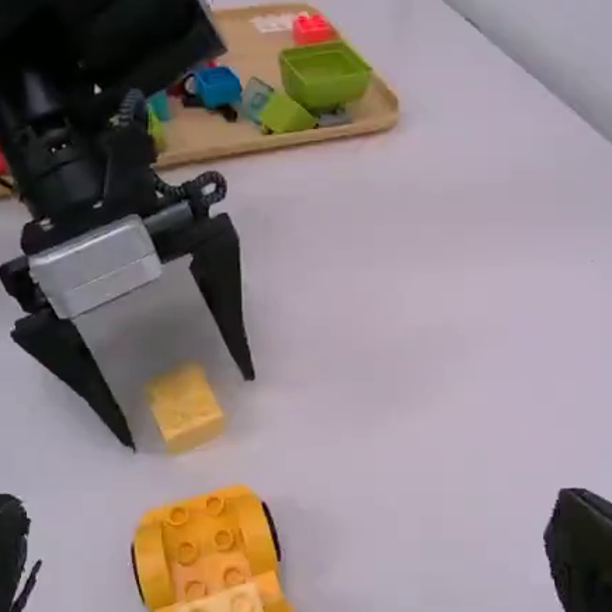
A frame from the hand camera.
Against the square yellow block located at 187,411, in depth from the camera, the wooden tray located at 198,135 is farther.
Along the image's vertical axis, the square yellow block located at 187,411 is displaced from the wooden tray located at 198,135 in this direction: down.
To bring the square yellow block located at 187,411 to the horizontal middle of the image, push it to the right.
